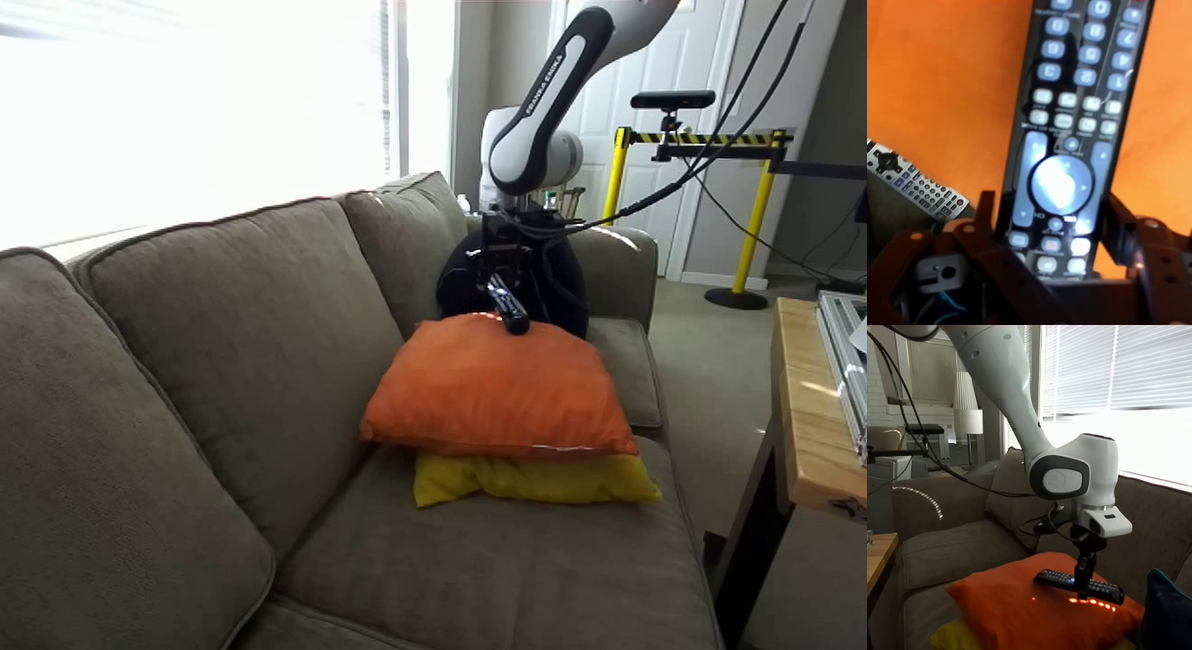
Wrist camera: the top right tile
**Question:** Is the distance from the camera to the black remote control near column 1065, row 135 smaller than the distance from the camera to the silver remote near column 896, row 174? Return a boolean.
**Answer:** True

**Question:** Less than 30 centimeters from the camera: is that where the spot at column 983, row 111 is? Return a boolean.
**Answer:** True

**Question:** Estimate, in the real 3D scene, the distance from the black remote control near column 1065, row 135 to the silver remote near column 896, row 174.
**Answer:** About 301 millimeters

